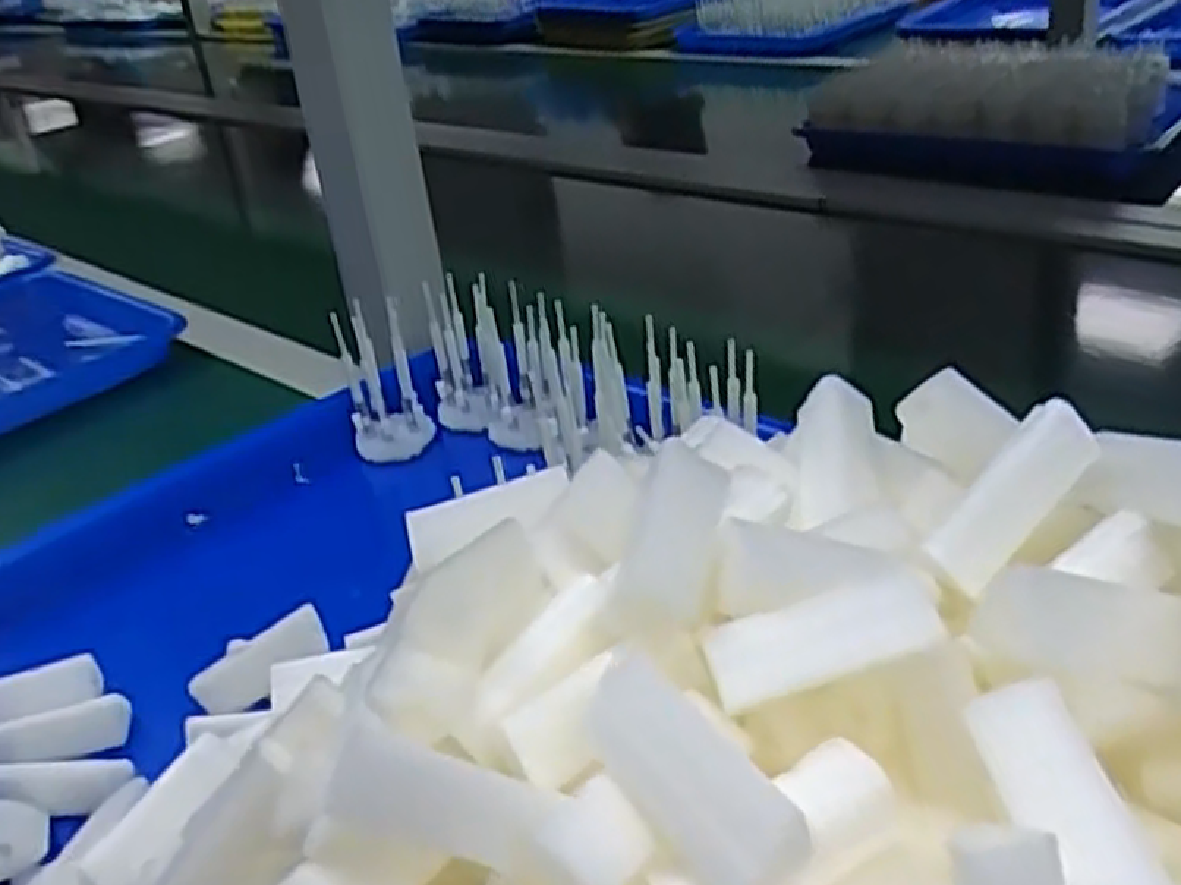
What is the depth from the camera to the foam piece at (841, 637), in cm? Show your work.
Edges: (711, 676), (931, 598)
True size across the line of sight: about 4.7 cm
Size in the image = sqrt((931 - 711)^2 + (676 - 598)^2) = 233 px
Focal length: about 1110 px
Depth = focal length * true size / size in the image = 1110 * 4.7 / 233 = 22.4 cm
